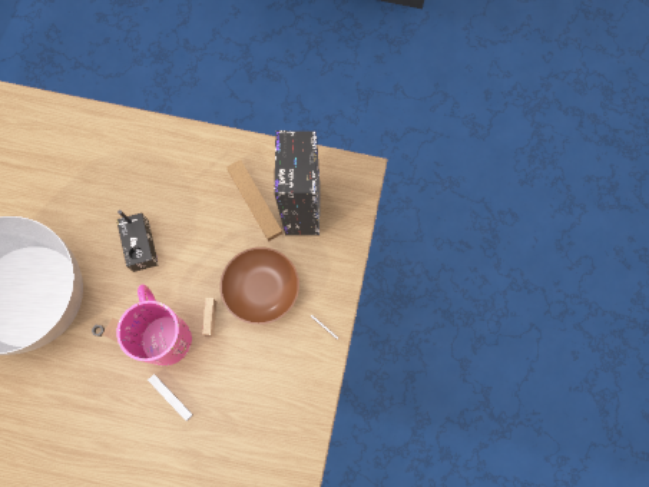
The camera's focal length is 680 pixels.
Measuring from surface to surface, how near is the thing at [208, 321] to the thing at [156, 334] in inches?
0.8
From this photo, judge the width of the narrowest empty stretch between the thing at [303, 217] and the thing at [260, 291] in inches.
1.3
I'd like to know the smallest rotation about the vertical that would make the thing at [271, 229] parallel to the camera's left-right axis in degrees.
60
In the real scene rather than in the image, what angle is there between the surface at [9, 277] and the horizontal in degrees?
0
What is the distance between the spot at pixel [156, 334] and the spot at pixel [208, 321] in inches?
3.4
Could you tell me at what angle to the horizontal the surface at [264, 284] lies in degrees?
0
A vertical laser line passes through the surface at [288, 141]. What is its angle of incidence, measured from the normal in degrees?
0
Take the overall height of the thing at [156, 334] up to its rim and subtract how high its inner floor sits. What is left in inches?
3.9
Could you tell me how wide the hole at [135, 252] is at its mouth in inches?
0.8
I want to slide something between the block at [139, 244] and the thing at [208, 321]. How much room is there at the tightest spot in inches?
3.8
